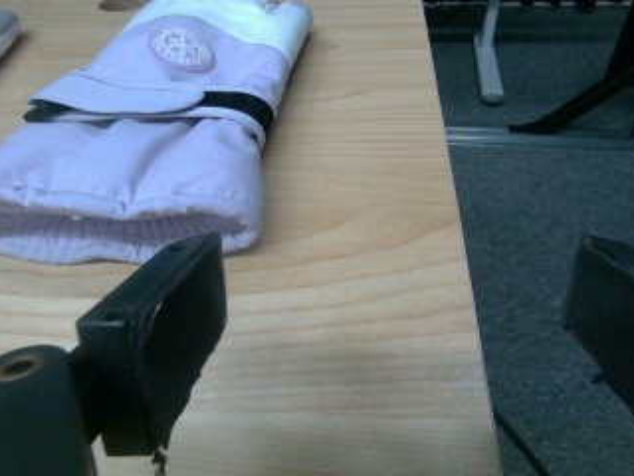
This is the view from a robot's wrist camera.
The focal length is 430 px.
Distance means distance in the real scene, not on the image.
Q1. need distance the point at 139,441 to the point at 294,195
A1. 12.9cm

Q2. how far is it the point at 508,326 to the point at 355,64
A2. 70.4cm

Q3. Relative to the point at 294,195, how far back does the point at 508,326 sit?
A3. 62.5cm

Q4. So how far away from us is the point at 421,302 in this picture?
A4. 14.3cm

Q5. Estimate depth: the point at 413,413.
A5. 11.7cm

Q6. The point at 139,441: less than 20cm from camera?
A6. Yes

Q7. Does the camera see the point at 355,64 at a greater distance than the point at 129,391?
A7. Yes

